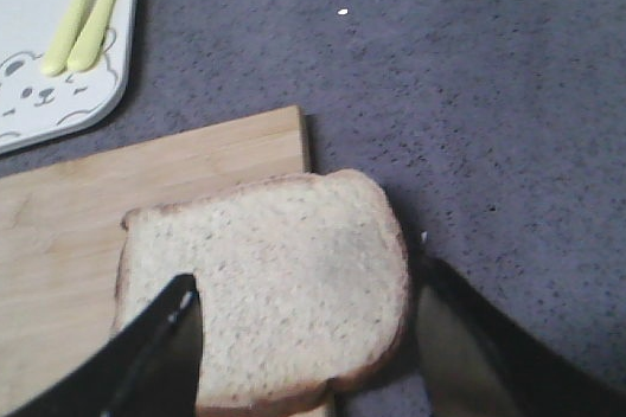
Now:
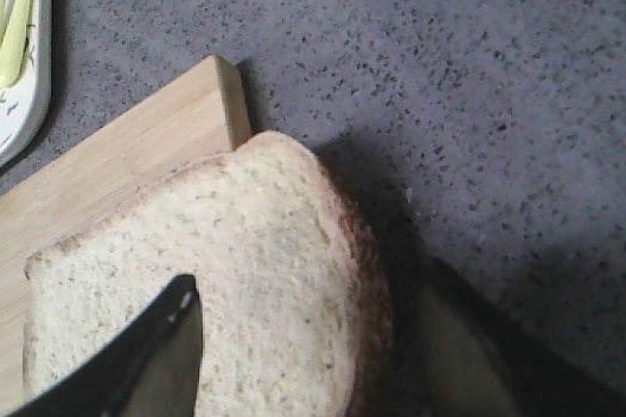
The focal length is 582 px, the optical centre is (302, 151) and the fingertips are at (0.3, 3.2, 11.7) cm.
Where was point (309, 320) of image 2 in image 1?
[368, 291]
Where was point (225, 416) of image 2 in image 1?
[299, 341]
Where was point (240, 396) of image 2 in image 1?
[311, 330]
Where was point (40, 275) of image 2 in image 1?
[137, 226]
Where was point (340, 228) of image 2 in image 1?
[397, 240]
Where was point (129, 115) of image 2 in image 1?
[215, 128]
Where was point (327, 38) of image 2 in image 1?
[379, 119]
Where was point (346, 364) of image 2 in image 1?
[392, 320]
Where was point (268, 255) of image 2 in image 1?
[342, 247]
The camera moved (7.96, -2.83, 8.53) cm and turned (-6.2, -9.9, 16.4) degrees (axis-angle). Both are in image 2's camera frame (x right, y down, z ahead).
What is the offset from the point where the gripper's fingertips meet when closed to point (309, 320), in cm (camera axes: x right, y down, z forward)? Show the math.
Same point in image 1: (368, 291)
Lens distortion: small
With the camera's turn undone = (368, 291) rotated by (6.2, 9.9, -16.4) degrees = (499, 192)
Shift in x = 499 - 309 = 190 px
Pixels from centre = 499 - 302 = 197 px
Depth = (focal length * move right - pixels from centre * move ahead) / shift = (582 * 7.96 - 197 * 8.53) / 190 = (4632.72 - 1680.41) / 190 = 2952.31 / 190 = 15.5 cm
Right of the camera = (x - centre x) * depth / focal length = (309 - 302) * 15.5 / 582 = 0.2 cm
Down from the camera = (y - centre y) * depth / focal length = (320 - 151) * 15.5 / 582 = 4.5 cm
From the fingertips = (right, down, depth) - fingertips = (0.2, 4.5, 15.5) - (0.3, 3.2, 11.7) = (-0.1, 1.3, 3.8) cm
Would closing now pinch that exact spot? no
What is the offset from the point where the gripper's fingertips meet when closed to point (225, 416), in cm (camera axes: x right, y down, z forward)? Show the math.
Same point in image 1: (299, 341)
Lens distortion: small
With the camera's turn undone = (299, 341) rotated by (6.2, 9.9, -16.4) degrees = (443, 256)
Shift in x = 443 - 225 = 218 px
Pixels from centre = 443 - 302 = 141 px
Depth = (focal length * move right - pixels from centre * move ahead) / shift = (582 * 7.96 - 141 * 8.53) / 218 = (4632.72 - 1202.73) / 218 = 3429.99 / 218 = 15.7 cm
Right of the camera = (x - centre x) * depth / focal length = (225 - 302) * 15.7 / 582 = -2.1 cm
Down from the camera = (y - centre y) * depth / focal length = (416 - 151) * 15.7 / 582 = 7.1 cm
From the fingertips = (right, down, depth) - fingertips = (-2.1, 7.1, 15.7) - (0.3, 3.2, 11.7) = (-2.4, 3.9, 4.0) cm
Would closing now pinch that exact spot? no
